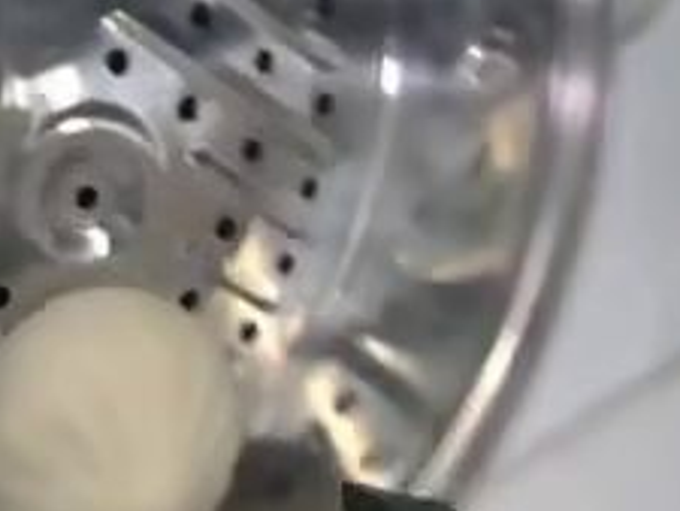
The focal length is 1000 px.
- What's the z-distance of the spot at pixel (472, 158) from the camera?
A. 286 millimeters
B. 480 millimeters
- A.
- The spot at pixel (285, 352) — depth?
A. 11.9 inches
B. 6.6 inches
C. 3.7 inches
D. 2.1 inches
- A.
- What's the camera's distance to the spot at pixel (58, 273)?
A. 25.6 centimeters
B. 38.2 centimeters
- A.
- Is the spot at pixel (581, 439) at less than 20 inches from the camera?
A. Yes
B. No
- B.
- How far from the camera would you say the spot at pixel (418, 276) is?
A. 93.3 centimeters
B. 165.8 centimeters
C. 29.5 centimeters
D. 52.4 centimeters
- C.
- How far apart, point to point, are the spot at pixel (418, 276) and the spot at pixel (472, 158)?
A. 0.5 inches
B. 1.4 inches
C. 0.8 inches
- B.
